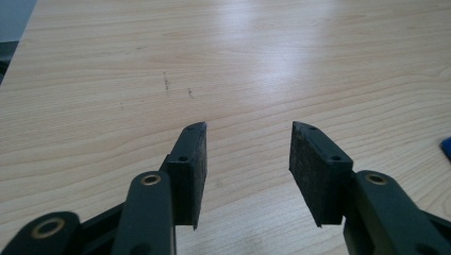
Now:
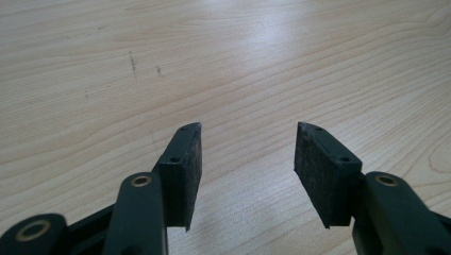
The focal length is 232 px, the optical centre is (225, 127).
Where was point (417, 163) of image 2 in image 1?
[432, 207]
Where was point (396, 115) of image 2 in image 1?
[410, 159]
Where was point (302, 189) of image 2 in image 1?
hidden
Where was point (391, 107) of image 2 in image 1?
[406, 151]
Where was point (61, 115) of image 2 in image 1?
[97, 122]
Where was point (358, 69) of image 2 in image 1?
[375, 112]
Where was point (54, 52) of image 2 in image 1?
[96, 65]
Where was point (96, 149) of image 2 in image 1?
[127, 157]
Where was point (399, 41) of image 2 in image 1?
[412, 91]
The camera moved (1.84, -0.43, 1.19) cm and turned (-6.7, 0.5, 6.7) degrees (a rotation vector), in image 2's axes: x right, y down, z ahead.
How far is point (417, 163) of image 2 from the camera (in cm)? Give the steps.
Match in image 1: (432, 207)
Lens distortion: small
Without the rotation = (432, 207) rotated by (6.7, -0.5, -6.7) degrees = (429, 154)
Parallax in x = 429 - 417 = 12 px
Pixels from centre = 429 - 225 = 204 px
Depth = (focal length * move right - pixels from centre * move ahead) / parallax = (232 * 1.84 - 204 * 1.19) / 12 = (426.88 - 242.76) / 12 = 184.12 / 12 = 15.3 cm
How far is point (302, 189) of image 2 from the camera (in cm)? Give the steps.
Match in image 1: hidden, so can't triangulate
Estimated depth ≈ 14.6 cm
